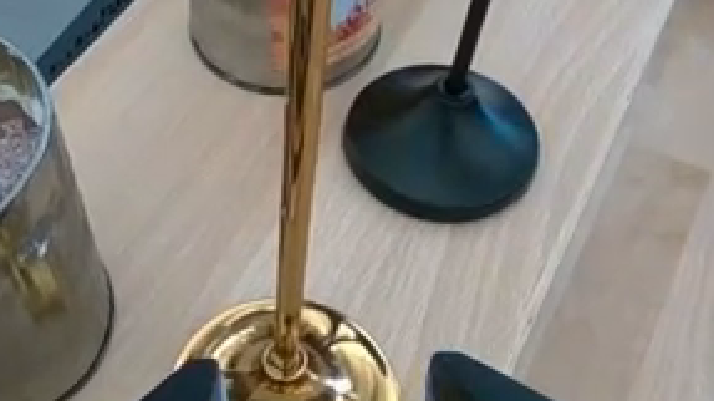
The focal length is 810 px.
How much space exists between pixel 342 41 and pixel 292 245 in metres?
0.148

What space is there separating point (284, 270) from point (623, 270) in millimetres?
324

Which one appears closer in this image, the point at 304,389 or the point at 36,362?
the point at 36,362

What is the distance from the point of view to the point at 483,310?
0.260m

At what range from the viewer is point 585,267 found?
1.490 ft

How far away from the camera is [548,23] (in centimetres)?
34.2

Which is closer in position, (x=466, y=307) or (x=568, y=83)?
(x=466, y=307)

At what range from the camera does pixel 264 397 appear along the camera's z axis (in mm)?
222

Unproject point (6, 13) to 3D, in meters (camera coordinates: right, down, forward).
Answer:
(-0.798, -0.426, 1.757)

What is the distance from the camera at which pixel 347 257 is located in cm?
26.6

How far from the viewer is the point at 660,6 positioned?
354mm

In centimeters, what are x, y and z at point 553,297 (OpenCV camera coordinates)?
(10.1, 5.2, 43.9)

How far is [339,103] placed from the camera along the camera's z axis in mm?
307

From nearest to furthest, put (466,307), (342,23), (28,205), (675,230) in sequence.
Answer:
(28,205) < (466,307) < (342,23) < (675,230)

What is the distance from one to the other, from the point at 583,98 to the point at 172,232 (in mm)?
162

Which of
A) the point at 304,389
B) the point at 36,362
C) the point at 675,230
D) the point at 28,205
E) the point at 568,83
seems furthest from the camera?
the point at 675,230

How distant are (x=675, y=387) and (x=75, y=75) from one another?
319 millimetres

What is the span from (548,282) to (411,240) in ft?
0.149

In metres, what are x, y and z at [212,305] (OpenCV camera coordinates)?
(-0.045, 0.033, 0.247)

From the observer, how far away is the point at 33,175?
0.168 meters

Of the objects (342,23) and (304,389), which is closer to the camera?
(304,389)

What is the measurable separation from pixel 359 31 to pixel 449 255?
90 mm

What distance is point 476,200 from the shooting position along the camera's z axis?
0.276 meters
